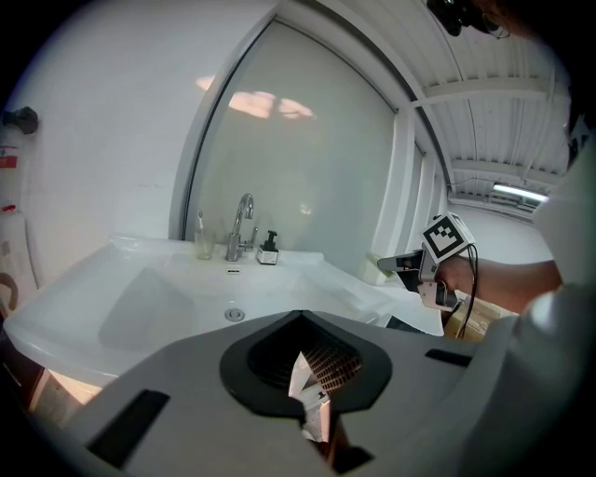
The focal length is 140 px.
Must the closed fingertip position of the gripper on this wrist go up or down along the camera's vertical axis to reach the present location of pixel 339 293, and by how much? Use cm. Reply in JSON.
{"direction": "down", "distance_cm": 14.7}

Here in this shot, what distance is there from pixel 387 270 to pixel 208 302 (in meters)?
0.554

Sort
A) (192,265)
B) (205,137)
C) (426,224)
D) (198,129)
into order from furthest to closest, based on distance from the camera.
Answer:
(426,224)
(205,137)
(198,129)
(192,265)

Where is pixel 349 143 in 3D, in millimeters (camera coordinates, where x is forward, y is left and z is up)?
(913, -389, 726)

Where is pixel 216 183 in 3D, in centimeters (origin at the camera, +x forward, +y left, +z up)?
(59.7, 39.4, 26.3)

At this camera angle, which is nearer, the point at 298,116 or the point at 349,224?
the point at 298,116

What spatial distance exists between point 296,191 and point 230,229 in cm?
43.0

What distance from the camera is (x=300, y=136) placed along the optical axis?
0.733m

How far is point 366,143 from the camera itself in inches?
39.22

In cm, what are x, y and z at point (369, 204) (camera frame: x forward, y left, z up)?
(116.1, -63.3, 30.4)

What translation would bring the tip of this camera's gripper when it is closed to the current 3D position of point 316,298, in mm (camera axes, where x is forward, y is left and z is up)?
(406, -61, -180)

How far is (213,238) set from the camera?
0.475 metres

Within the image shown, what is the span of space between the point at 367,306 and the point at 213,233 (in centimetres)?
59.7

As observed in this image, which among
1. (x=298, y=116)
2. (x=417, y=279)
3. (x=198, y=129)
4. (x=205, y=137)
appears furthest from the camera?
(x=298, y=116)

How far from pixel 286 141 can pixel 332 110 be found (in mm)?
486

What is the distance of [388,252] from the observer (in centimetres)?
123.7

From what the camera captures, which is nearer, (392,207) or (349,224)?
(349,224)

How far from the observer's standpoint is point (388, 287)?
4.339 feet

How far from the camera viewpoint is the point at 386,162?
117.6 cm

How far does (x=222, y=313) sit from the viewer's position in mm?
406

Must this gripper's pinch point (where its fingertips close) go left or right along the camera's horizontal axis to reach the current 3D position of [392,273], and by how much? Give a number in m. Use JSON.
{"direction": "right", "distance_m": 0.197}

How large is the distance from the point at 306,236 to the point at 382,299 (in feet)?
1.900

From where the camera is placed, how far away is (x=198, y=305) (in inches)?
15.56

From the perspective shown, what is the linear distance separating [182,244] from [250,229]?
34.1 centimetres

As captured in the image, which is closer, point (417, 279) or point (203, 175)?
point (417, 279)

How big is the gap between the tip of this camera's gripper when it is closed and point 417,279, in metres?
0.244

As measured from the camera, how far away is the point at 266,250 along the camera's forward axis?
1.821ft
